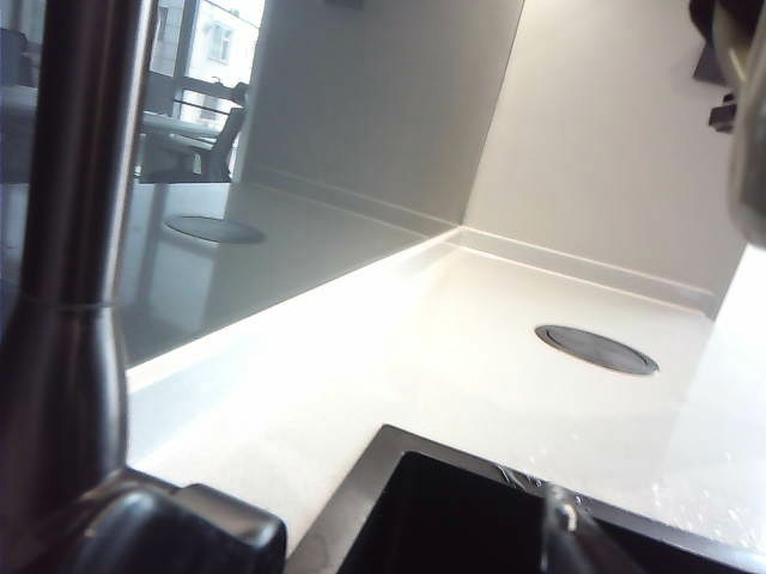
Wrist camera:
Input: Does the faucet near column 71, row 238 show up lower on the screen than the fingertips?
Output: No.
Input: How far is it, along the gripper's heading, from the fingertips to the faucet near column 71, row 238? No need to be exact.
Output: Depth-wise, along the approach, the faucet near column 71, row 238 lies in front of the fingers by 7 centimetres.
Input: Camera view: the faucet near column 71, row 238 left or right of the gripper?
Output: From the hand's current position, the faucet near column 71, row 238 is to the left.
